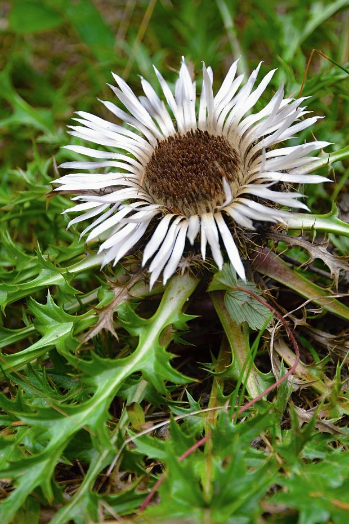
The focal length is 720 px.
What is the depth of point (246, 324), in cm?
23.2
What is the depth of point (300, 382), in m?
0.228
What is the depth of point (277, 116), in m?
0.230
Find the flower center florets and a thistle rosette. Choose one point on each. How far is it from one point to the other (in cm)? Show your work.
Flower center florets: at (190, 172), depth ≈ 23.9 cm
Thistle rosette: at (189, 168), depth ≈ 24.0 cm
Offset across the image ≈ 0.1 cm
Depth offset = 24.0 - 23.9 = 0.1 cm
Straight-line distance = sqrt(offset across the image^2 + depth offset^2) = sqrt(0.1^2 + 0.1^2) = 0.1 cm
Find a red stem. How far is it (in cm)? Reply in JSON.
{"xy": [246, 404], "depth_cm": 21.7}
